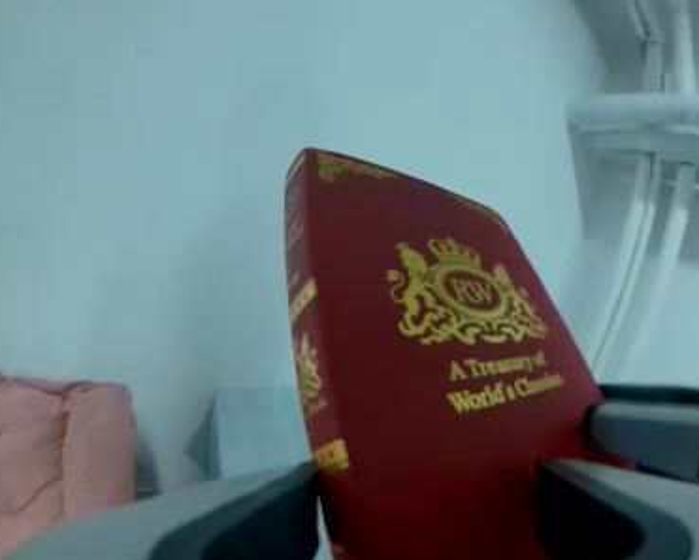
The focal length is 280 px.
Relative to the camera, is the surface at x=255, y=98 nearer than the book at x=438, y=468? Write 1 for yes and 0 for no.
0

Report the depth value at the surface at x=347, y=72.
63.6 cm.

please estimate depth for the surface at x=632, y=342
82.1 cm.

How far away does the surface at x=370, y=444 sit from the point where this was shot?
6.9 cm.

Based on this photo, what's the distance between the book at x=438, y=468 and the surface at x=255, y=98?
71.4 cm.

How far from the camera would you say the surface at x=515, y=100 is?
85.1 cm.

